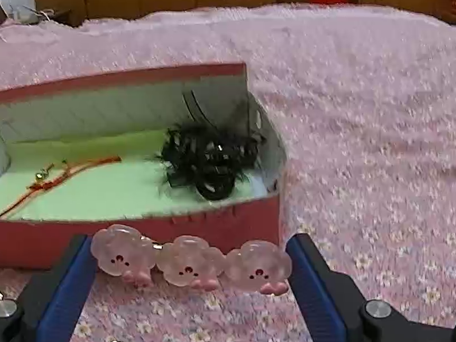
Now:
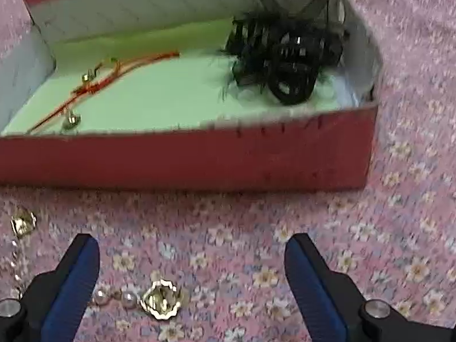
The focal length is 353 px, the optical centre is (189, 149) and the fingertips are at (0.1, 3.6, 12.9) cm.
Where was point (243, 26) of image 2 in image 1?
[175, 135]
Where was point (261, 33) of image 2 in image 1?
[191, 142]
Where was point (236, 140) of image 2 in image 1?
[169, 227]
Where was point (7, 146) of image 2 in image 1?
out of view
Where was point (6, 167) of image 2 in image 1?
out of view
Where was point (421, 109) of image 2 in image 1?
[326, 195]
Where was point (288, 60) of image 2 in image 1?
[213, 164]
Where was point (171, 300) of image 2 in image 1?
out of view
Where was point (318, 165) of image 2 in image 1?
[235, 245]
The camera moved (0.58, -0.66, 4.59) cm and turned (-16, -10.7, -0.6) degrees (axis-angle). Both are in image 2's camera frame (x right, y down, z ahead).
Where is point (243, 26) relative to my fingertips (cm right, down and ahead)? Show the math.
Match in image 1: (175, 135)
Lens distortion: small
With the camera's turn undone = (175, 135) rotated by (16, 10.7, 0.6) degrees = (243, 32)
Disparity in y = 32 - 26 = 6 px, too small to triangulate
Estimated depth ≈ 23.2 cm
Right of the camera ≈ 3.7 cm
Down from the camera ≈ -8.5 cm
Offset = (right, down, depth) - fingertips = (3.7, -8.5, 23.2) - (0.1, 3.6, 12.9) = (3.6, -12.1, 10.3) cm
Between the fingers? no
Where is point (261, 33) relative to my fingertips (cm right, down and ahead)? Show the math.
Match in image 1: (191, 142)
Lens distortion: small
With the camera's turn undone = (191, 142) rotated by (16, 10.7, 0.6) degrees = (261, 39)
Disparity in y = 39 - 33 = 6 px, too small to triangulate
Estimated depth ≈ 22.2 cm
Right of the camera ≈ 4.8 cm
Down from the camera ≈ -7.7 cm
Offset = (right, down, depth) - fingertips = (4.8, -7.7, 22.2) - (0.1, 3.6, 12.9) = (4.7, -11.3, 9.3) cm
Between the fingers? no
